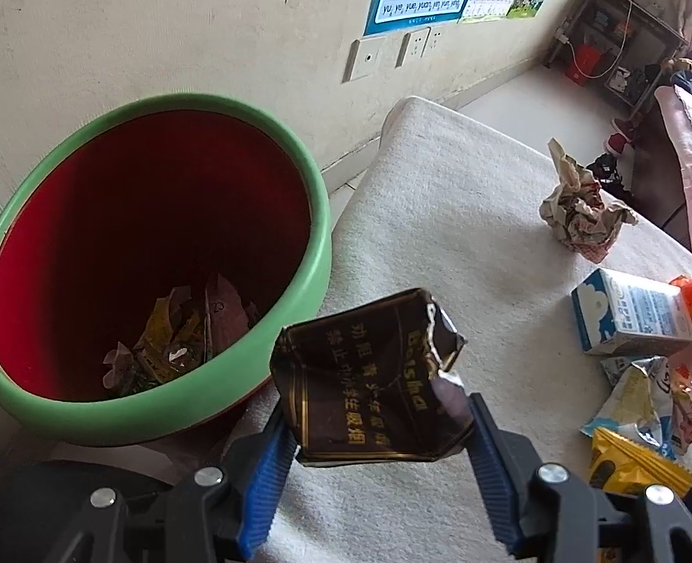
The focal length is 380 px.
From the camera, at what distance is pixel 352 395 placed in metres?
0.107

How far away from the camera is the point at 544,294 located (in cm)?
24.6

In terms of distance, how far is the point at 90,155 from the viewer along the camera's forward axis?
0.783 feet

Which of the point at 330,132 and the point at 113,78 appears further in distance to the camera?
the point at 330,132

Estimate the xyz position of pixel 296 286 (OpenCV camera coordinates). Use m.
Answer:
(-0.023, 0.002, 0.176)

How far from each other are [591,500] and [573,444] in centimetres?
16.8

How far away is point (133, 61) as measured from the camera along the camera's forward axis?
29.4 cm

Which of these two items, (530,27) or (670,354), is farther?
(530,27)

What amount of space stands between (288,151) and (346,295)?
0.102m

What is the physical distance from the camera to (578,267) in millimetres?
269

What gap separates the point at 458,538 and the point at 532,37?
76.31 inches

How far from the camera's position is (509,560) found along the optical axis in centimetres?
14.7

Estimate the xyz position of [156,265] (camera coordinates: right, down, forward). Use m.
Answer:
(-0.195, -0.019, 0.354)

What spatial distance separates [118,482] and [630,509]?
195 mm

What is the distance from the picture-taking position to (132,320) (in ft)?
1.207

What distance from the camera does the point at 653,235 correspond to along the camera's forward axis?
0.329 metres

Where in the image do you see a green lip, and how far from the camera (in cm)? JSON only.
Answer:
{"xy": [151, 406], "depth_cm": 12.9}

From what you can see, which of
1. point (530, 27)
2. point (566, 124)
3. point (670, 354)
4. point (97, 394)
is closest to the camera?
point (670, 354)
